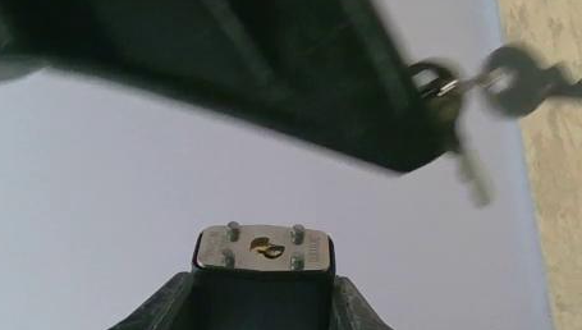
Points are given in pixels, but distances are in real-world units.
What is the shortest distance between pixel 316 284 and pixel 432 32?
0.70 meters

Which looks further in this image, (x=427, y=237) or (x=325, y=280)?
(x=427, y=237)

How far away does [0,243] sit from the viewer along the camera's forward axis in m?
0.69

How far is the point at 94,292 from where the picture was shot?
2.306ft

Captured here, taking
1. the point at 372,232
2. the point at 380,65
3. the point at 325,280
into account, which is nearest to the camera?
the point at 380,65

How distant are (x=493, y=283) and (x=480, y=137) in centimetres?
20.6

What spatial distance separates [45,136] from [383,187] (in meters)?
0.44

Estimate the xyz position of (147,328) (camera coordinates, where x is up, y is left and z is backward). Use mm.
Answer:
(-30, 26, -99)

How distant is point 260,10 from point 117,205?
2.123ft

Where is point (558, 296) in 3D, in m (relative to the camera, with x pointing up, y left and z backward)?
(-0.171, -0.349, -0.703)

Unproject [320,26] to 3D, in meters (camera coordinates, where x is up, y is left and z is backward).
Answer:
(0.025, -0.005, -0.102)

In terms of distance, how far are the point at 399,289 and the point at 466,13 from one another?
39.2 cm

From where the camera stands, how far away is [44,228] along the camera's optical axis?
0.70 m

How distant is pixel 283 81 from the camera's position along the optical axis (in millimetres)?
106

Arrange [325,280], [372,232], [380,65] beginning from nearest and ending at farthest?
[380,65]
[325,280]
[372,232]

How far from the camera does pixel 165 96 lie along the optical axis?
11.0 centimetres

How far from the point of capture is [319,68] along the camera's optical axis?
10.5 centimetres

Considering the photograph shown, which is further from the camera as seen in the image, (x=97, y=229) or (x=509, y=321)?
(x=509, y=321)

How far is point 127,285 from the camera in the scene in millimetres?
708

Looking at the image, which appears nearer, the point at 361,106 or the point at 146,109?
the point at 361,106

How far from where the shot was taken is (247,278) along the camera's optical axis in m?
0.12

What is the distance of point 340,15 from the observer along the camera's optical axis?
0.331ft

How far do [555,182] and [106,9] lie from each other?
0.67m
